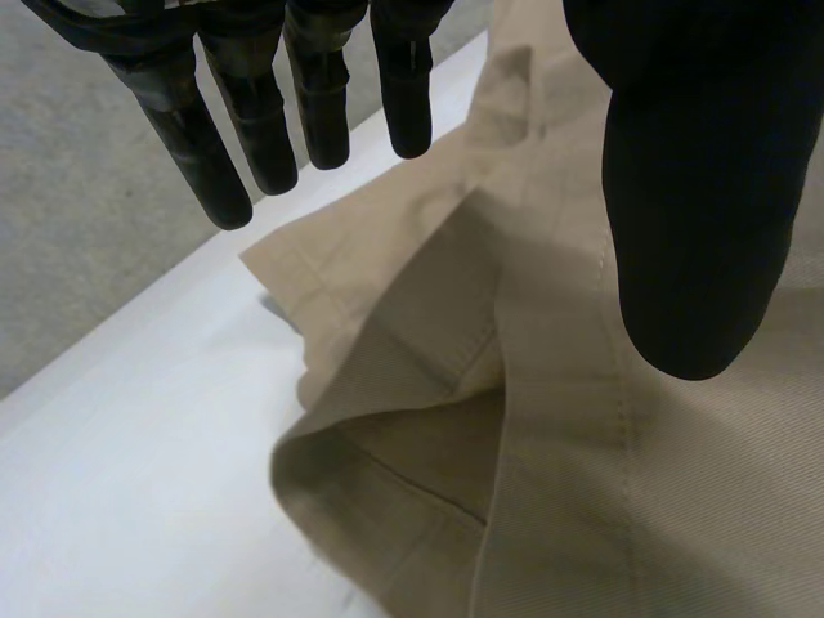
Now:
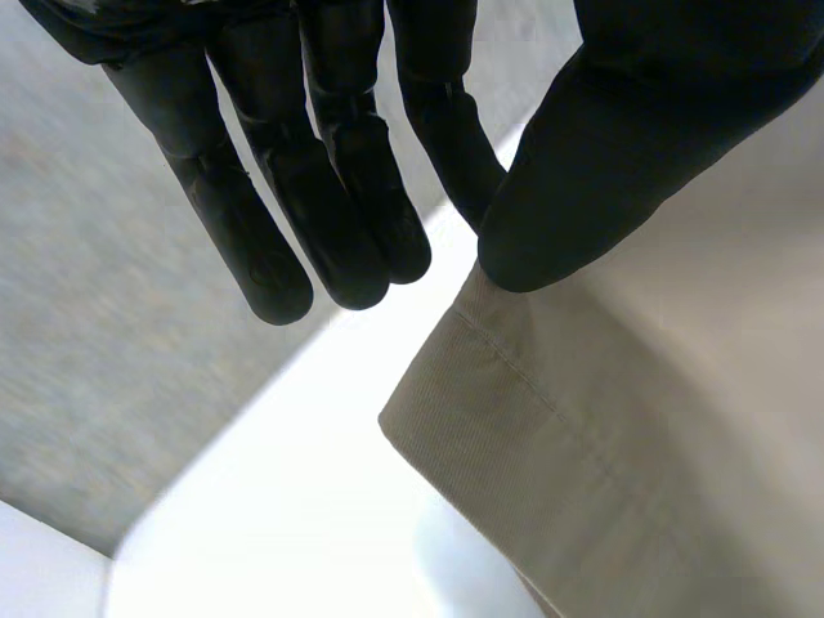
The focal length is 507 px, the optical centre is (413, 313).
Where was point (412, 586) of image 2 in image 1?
[231, 435]
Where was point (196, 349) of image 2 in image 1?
[63, 231]
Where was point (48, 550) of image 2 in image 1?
out of view
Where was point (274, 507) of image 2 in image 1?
[115, 387]
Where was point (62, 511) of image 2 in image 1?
out of view
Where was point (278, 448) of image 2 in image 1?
[139, 335]
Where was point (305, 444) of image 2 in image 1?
[167, 328]
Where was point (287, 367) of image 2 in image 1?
[174, 268]
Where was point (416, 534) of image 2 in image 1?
[251, 387]
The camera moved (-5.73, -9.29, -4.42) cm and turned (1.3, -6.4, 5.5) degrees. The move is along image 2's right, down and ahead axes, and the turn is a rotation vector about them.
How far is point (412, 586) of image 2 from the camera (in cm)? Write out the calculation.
Match in image 1: (231, 435)
Lens distortion: small
Without the rotation = (231, 435) rotated by (-1.3, 6.4, -5.5) degrees = (304, 457)
Parallax in y = 457 - 586 = -129 px
Pixels from centre = 457 - 313 = 144 px
Depth = (focal length · move down - pixels from centre · move ahead) / parallax = (507 · (-9.29) - 144 · (-4.42)) / (-129) = (-4710.03 - (-636.48)) / (-129) = -4073.55 / (-129) = 31.6 cm
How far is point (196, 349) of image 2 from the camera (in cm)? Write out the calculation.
Match in image 1: (63, 231)
Lens distortion: small
Without the rotation = (63, 231) rotated by (-1.3, 6.4, -5.5) degrees = (137, 277)
Parallax in y = 277 - 349 = -72 px
Pixels from centre = 277 - 313 = -36 px
Depth = (focal length · move down - pixels from centre · move ahead) / parallax = (507 · (-9.29) - (-36) · (-4.42)) / (-72) = (-4710.03 - 159.12) / (-72) = -4869.15 / (-72) = 67.6 cm
